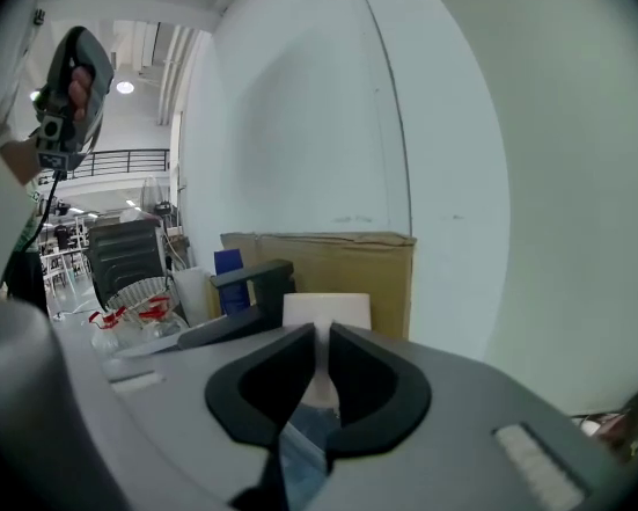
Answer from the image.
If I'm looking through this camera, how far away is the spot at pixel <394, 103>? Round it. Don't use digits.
fifteen centimetres

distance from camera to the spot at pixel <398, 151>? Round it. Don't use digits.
seventeen centimetres

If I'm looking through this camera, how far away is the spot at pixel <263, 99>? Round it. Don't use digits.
thirty-four centimetres

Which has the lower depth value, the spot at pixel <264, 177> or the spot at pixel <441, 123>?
the spot at pixel <441, 123>

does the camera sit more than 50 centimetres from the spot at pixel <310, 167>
no

